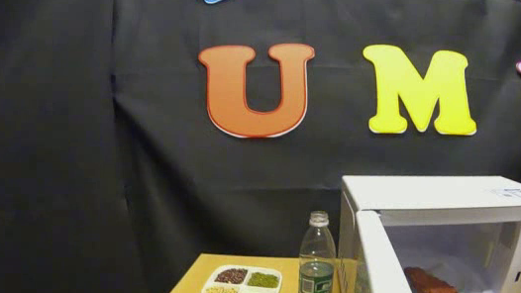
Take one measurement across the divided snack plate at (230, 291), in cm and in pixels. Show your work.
Physical size: about 15.8 cm
Edge pixels: (202, 288), (279, 288)
Size in the image = 279 - 202 = 77 px
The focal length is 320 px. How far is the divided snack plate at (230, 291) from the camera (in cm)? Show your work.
Distance from the camera = focal length * physical size / size in the image = 320 * 15.8 / 77 = 65.7 cm
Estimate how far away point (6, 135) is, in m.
0.525
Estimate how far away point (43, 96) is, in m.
0.587
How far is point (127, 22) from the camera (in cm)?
74.5
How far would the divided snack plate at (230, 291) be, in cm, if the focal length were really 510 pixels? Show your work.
Distance from the camera = focal length * physical size / size in the image = 510 * 15.8 / 77 = 104.6 cm
